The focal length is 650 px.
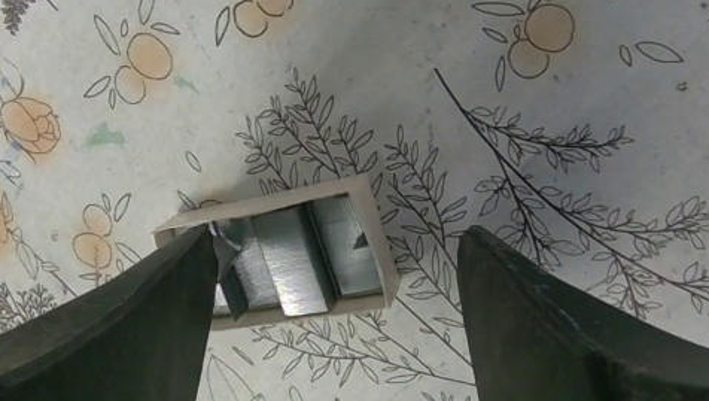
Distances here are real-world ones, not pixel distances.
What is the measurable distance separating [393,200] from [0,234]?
4.76 inches

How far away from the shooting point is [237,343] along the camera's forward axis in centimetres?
18.2

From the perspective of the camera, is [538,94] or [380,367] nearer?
[538,94]

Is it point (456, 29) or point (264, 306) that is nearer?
point (456, 29)

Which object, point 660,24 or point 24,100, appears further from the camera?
point 24,100

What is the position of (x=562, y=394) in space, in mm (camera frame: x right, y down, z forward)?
(25, 23, 79)

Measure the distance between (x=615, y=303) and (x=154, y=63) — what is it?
12.4cm

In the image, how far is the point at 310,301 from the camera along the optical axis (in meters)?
0.161

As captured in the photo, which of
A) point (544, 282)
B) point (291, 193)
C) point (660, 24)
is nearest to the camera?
point (544, 282)

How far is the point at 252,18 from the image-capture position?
0.148 metres

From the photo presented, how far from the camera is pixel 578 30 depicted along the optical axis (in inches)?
5.18

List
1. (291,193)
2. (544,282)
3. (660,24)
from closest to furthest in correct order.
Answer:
(544,282) → (660,24) → (291,193)

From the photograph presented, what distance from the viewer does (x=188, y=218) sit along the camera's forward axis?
167 mm

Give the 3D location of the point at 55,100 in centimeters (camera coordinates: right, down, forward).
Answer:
(-8.0, -2.7, 16.9)

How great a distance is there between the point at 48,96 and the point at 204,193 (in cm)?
5.0

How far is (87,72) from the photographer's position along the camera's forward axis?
163 millimetres

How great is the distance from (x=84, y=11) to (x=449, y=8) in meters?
0.091

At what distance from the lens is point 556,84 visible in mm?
137

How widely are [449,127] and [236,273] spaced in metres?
0.067

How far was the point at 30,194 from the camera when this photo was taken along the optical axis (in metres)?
0.182

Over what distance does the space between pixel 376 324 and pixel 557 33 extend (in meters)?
0.084

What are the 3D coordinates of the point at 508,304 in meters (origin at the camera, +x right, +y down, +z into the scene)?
(0.024, 0.016, 0.102)

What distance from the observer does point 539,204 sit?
14.7 cm
